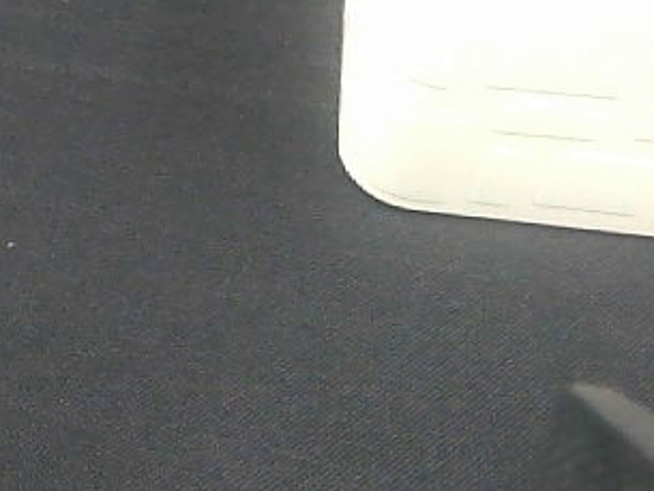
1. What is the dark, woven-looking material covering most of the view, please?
Dark grey fabric
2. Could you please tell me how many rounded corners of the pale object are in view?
One rounded corner
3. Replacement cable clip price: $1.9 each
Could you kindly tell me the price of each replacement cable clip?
$1.9
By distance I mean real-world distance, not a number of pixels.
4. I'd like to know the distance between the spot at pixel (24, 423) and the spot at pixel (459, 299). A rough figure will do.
Approx. 170 mm
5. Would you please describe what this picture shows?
A pale, off-white object with a rounded corner and faint lines sits at the upper right on a dark grey fabric surface, with a blurry dark pointed tip, probably part of the gripper, at the lower right.
